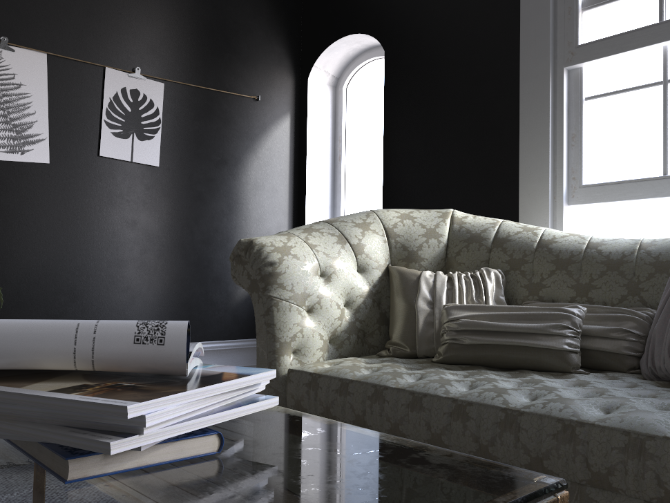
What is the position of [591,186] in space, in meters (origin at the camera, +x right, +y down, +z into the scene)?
(1.31, -0.33, 3.15)

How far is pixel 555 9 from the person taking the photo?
330 cm

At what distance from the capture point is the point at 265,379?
709 millimetres

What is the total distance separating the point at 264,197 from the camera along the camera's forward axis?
4.72m

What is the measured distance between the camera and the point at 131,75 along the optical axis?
399cm

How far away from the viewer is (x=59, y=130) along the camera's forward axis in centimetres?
369

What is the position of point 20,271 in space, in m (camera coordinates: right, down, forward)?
(-1.81, 0.11, 3.52)

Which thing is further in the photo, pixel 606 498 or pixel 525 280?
pixel 525 280

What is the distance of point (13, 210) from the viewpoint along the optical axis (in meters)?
3.50

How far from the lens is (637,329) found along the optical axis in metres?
2.18

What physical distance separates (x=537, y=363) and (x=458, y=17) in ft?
8.37

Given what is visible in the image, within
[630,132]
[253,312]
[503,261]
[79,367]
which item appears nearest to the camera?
[79,367]

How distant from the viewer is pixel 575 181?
3.21 m

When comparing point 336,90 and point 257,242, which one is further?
point 336,90

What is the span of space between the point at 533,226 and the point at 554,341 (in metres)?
0.85

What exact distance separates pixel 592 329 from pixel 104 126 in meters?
3.09

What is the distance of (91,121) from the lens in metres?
3.83

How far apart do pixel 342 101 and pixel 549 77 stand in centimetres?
212

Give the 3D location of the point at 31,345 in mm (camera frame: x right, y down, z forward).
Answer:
(-300, 93, 602)

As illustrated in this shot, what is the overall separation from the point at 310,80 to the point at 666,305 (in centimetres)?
356

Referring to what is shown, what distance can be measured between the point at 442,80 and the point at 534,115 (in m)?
0.83

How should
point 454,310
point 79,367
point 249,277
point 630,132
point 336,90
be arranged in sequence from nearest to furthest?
point 79,367, point 454,310, point 249,277, point 630,132, point 336,90

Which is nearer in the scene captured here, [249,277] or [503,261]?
[249,277]
